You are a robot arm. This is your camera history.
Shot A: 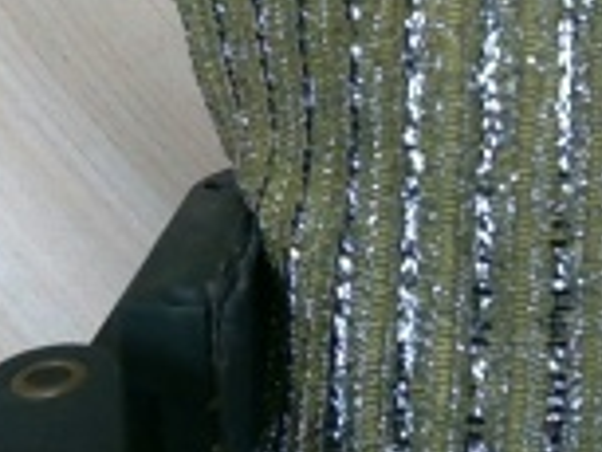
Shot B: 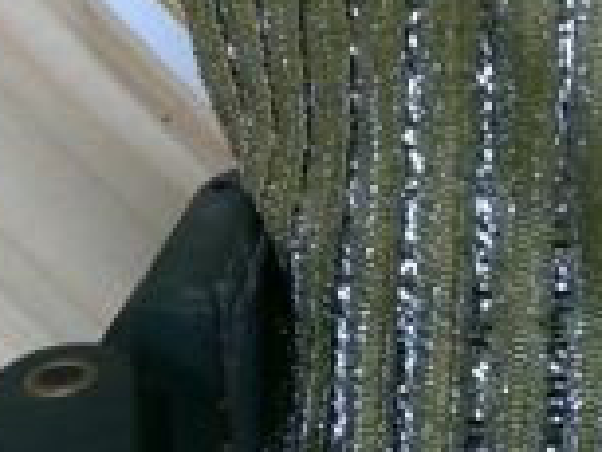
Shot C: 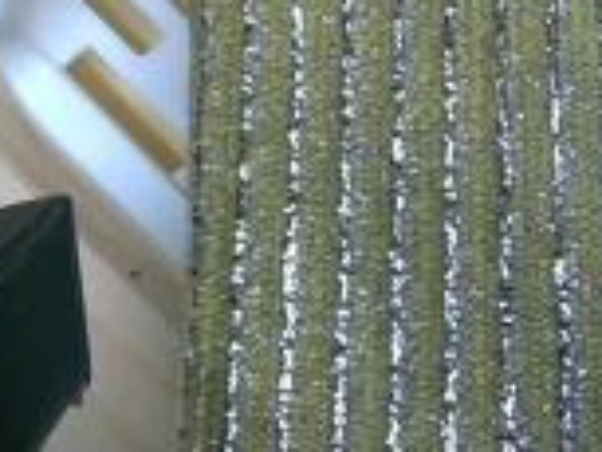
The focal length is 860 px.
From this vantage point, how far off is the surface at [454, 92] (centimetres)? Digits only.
9.8
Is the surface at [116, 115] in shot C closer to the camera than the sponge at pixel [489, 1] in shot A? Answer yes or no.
No.
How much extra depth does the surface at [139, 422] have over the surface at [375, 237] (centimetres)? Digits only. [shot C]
3.2
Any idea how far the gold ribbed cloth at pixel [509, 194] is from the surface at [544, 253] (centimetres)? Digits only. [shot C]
0.8
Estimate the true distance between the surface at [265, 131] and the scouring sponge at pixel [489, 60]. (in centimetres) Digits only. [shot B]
2.3
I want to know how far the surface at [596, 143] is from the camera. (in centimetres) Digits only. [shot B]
6.9
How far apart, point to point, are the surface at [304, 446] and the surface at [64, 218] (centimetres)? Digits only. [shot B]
9.7
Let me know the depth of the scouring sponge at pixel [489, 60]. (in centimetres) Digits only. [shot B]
6.8
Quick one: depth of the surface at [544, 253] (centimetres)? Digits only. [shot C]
9.6
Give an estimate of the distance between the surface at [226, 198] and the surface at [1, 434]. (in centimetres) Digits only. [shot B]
3.7
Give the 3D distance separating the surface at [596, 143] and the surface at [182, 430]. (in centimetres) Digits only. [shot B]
4.4
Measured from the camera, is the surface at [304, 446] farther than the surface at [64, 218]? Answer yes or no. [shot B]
No.
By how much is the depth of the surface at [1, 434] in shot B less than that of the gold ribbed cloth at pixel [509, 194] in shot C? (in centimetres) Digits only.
3.1
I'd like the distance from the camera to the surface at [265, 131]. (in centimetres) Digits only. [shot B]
8.1
